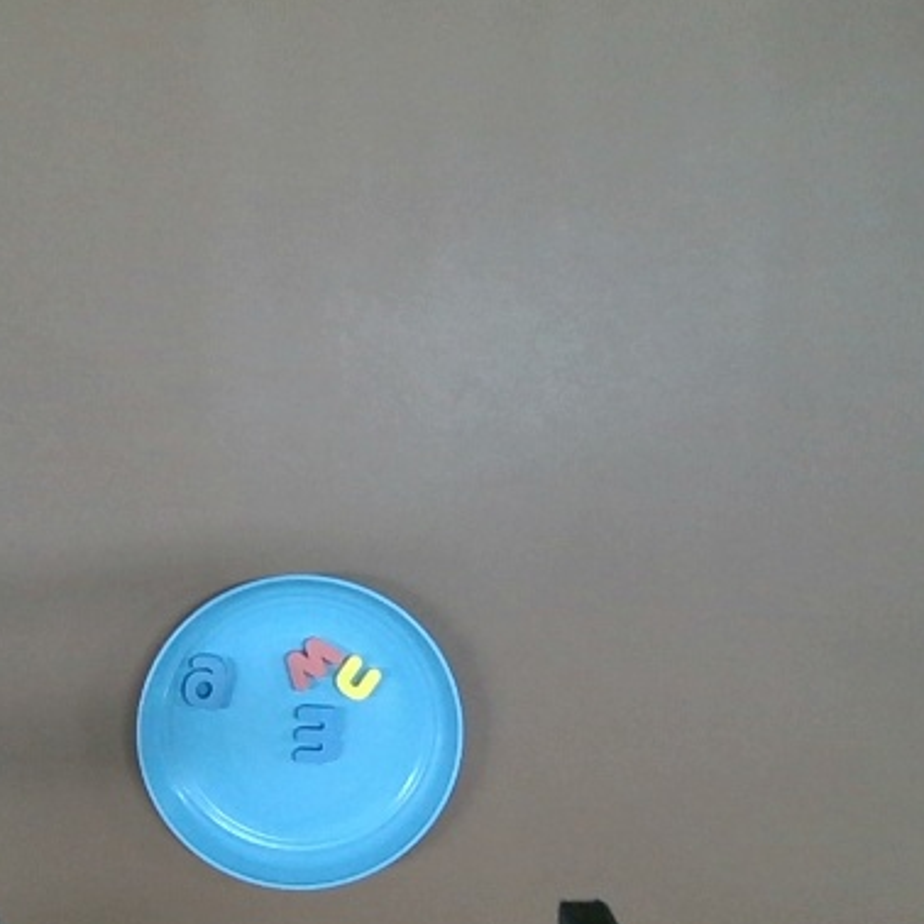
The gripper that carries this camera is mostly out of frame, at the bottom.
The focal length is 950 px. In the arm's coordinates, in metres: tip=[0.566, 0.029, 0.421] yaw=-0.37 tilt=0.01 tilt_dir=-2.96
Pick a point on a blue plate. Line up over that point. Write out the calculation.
Blue plate: at (299, 705)
Spot straight below the gripper: (327, 590)
Gap right in the picture ~ -0.020 m
Gap up in the picture ~ -0.074 m
Picture right, in the arm's axes = (cos(yaw), sin(yaw)) = (cos(-0.37), sin(-0.37)) = (0.932, -0.362)
Picture up, in the arm's axes = (-sin(yaw), cos(yaw)) = (0.362, 0.932)
Move = gap right * picture right + gap up * picture up = -0.020 * (0.932, -0.362) + (-0.074) * (0.362, 0.932) = (-0.045, -0.062) m
Target = tip + move = (0.566, 0.029) + (-0.045, -0.062) = (0.521, -0.033) m
Length of the move = sqrt((-0.045)**2 + (-0.062)**2) = 0.077 m
Lined up before moving (within 0.02 m)? 0.077 >= 0.02, so no
